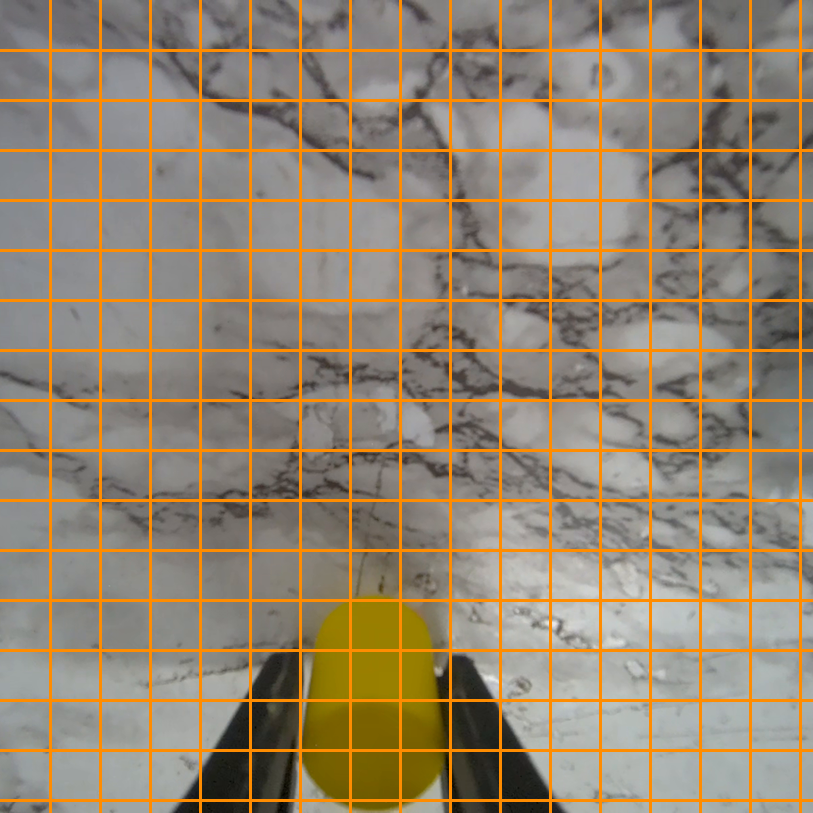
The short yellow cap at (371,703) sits 0.08 m from the camera.
